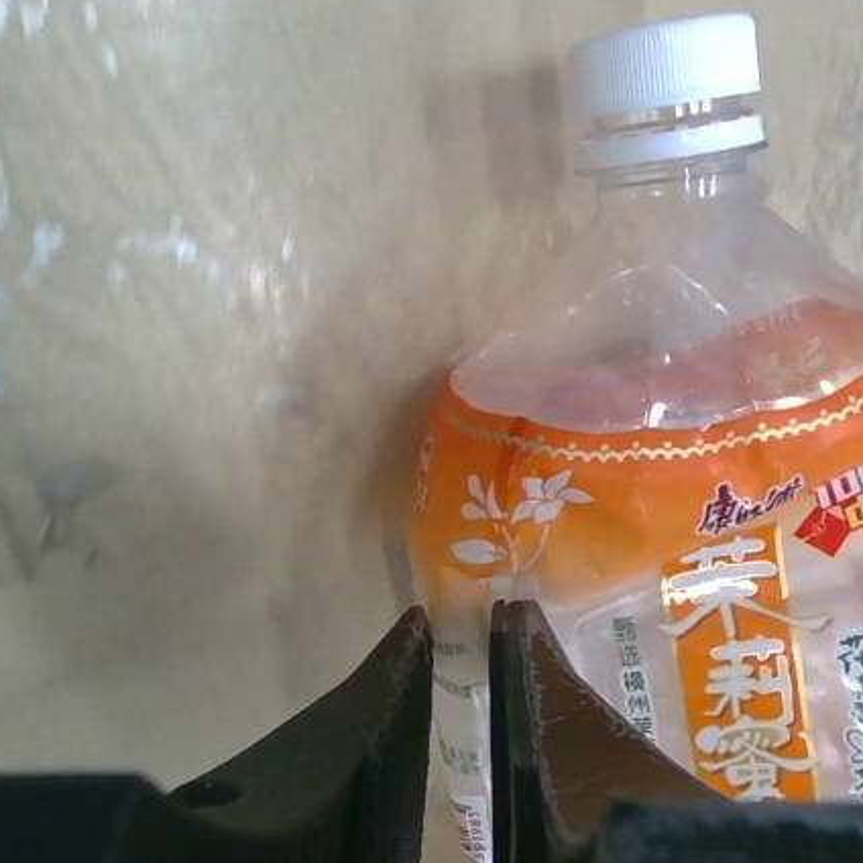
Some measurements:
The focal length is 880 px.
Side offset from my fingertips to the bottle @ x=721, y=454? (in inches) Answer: Right: 1.5 inches
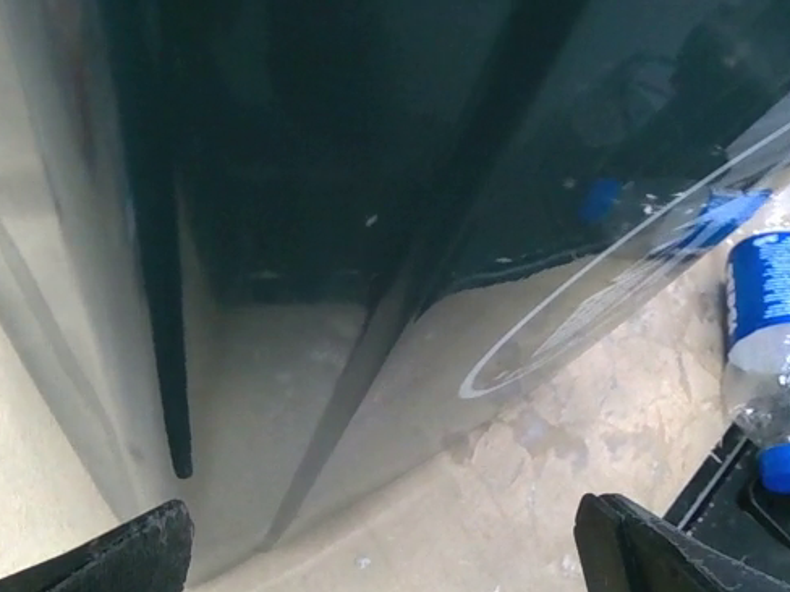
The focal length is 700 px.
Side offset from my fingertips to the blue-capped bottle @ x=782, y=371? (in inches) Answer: Right: 8.7 inches
